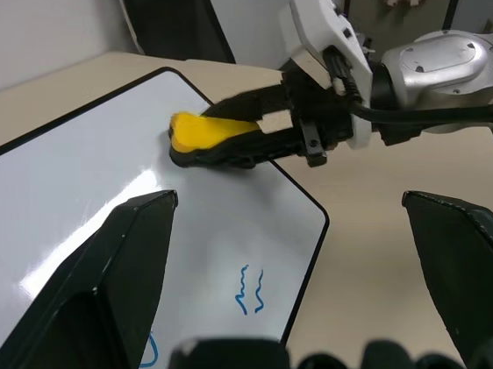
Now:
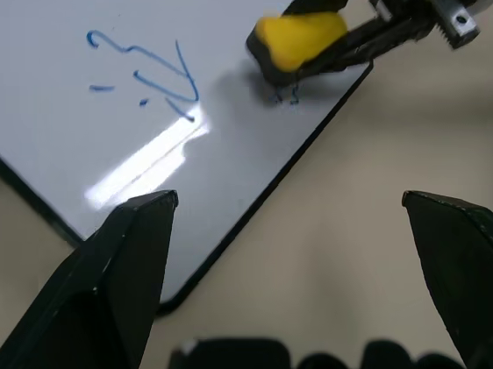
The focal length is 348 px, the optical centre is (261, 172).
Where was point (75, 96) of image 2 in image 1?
out of view
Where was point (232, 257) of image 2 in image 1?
out of view
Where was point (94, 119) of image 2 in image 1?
out of view
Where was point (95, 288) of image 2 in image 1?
on the gripper
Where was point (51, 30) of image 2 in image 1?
out of view
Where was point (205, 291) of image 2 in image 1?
out of view
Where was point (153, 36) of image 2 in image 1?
hidden
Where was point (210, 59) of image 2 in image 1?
hidden
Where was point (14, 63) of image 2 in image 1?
out of view
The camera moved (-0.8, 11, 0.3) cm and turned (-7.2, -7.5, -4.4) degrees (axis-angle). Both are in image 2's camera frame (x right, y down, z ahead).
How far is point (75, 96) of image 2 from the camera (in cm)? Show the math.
Match in image 1: out of view, so can't triangulate
Depth ≈ 16.3 cm
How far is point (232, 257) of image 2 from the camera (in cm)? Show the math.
Match in image 1: out of view, so can't triangulate
Depth ≈ 17.3 cm
